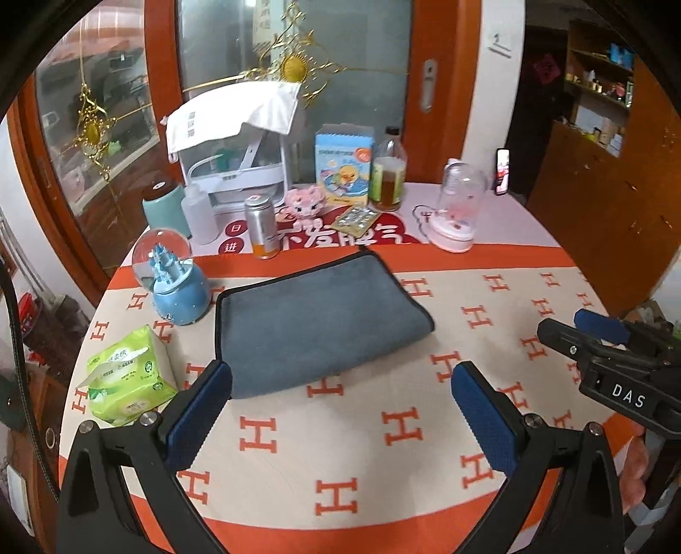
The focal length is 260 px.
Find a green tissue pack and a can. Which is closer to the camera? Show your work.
Green tissue pack: at (131, 377), depth ≈ 24.1 cm
Can: at (261, 220), depth ≈ 42.2 cm
Depths: 24.1 < 42.2
Answer: green tissue pack
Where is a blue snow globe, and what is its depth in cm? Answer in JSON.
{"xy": [164, 268], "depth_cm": 31.7}
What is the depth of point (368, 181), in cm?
55.7
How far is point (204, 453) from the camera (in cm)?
24.5
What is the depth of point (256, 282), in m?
0.431
